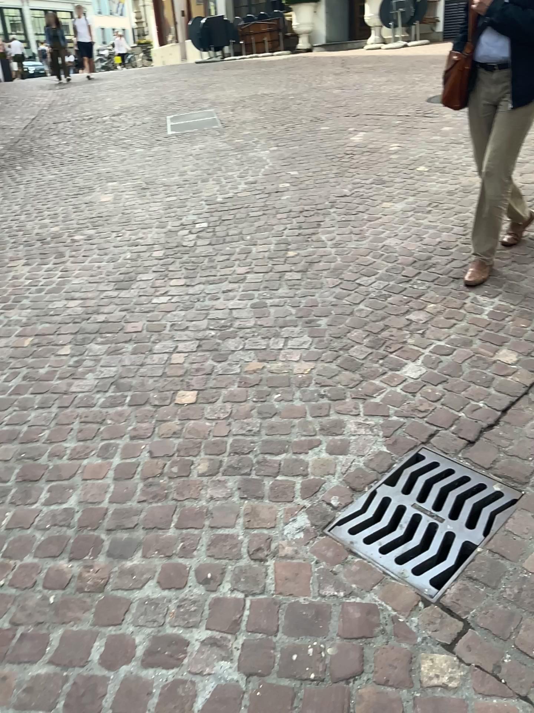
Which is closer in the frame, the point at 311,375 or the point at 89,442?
the point at 89,442

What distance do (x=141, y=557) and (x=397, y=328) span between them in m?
1.60

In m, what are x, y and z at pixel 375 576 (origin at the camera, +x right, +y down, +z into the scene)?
(0.30, 0.63, 1.64)

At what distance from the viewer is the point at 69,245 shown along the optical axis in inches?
172

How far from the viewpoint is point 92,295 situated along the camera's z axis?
3527 mm

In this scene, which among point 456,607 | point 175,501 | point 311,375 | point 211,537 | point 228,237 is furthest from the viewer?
point 228,237

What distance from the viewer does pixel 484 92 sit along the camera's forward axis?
9.64ft

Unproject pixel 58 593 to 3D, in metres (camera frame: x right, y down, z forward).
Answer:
(-0.59, 0.69, 1.68)

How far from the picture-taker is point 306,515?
1870 millimetres

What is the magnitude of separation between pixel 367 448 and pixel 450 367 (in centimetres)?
61

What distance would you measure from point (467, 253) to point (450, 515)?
6.53 feet

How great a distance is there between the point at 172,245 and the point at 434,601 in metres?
3.10

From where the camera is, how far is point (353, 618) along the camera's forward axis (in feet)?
4.99

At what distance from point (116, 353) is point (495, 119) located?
7.10ft

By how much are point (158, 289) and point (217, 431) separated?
145 centimetres

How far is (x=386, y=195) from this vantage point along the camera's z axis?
175 inches

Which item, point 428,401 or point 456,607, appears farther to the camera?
point 428,401

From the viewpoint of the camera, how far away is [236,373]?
261 cm

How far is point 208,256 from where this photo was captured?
3842mm

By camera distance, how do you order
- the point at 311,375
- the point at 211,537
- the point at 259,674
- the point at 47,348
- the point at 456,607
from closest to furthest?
the point at 259,674, the point at 456,607, the point at 211,537, the point at 311,375, the point at 47,348

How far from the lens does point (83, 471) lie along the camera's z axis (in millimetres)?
2152

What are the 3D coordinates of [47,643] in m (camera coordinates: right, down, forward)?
(-0.57, 0.77, 1.54)

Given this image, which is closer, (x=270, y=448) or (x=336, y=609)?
(x=336, y=609)
